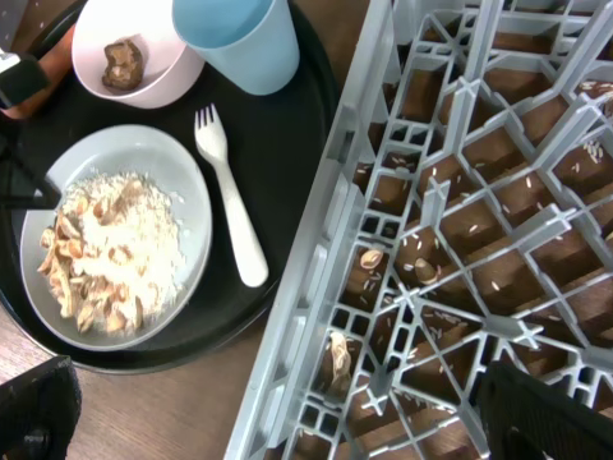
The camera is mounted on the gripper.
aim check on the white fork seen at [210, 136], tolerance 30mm no
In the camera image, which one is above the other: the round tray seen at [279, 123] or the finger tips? In the camera image, the round tray seen at [279, 123] is above the finger tips.
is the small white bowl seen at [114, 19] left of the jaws yes
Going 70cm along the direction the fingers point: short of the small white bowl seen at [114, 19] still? no
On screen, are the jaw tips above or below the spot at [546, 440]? In the picture, the jaw tips are above the spot at [546, 440].
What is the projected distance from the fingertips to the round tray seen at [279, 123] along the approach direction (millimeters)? Approx. 266mm.
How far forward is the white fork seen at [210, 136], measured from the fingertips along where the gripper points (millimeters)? Close to 266mm.
